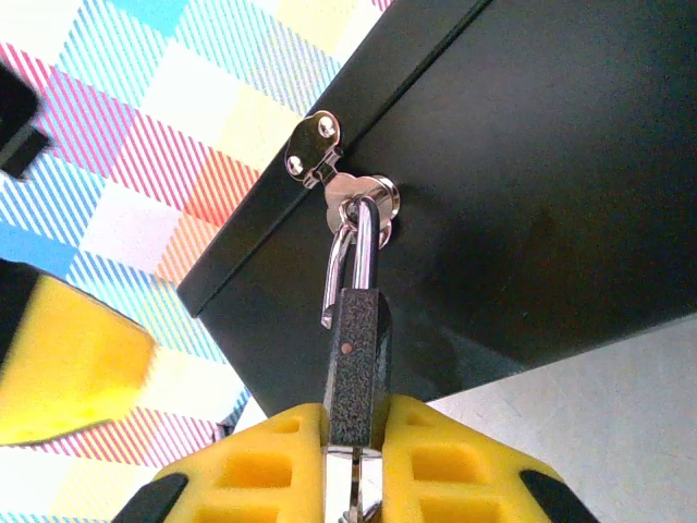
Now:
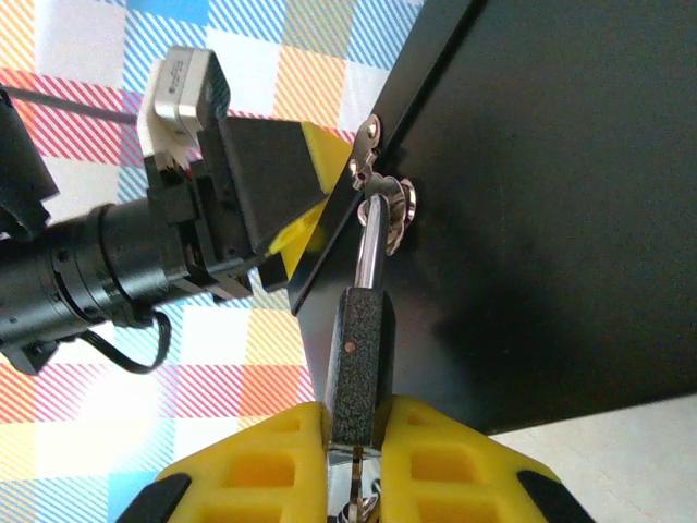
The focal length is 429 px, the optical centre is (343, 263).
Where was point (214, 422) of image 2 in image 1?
[39, 458]
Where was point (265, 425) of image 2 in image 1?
on the gripper
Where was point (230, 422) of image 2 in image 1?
[60, 461]
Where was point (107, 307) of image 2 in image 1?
moved
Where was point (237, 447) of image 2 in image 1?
on the gripper
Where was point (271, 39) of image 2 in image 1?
[233, 75]
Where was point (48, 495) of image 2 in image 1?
out of view
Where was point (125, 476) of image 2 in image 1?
out of view
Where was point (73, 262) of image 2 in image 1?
out of view
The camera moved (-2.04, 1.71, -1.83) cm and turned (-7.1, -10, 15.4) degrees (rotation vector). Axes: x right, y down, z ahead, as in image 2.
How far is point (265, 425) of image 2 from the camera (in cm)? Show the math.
Same point in image 1: it moves with the camera, so can't triangulate
Depth by eye ≈ 7.8 cm
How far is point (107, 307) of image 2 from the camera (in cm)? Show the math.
Same point in image 1: it moved, so can't triangulate
Depth by eye ≈ 20.4 cm
